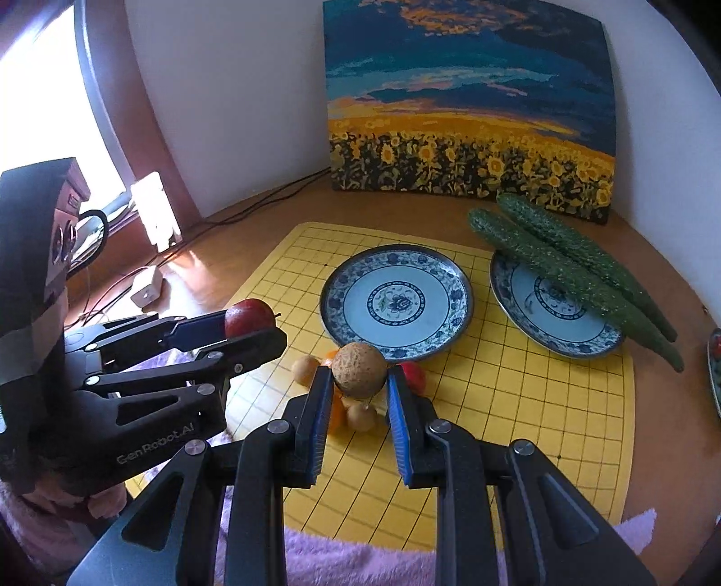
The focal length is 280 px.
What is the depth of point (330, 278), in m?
0.29
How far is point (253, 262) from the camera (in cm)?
36.4
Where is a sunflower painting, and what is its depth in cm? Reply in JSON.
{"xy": [464, 98], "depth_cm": 31.2}
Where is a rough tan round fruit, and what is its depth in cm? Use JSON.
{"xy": [359, 367], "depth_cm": 10.9}
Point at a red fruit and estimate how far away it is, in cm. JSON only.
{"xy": [248, 316], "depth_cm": 14.7}
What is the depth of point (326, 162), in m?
0.52
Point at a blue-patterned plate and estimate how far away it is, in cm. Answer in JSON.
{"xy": [404, 299], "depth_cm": 27.1}
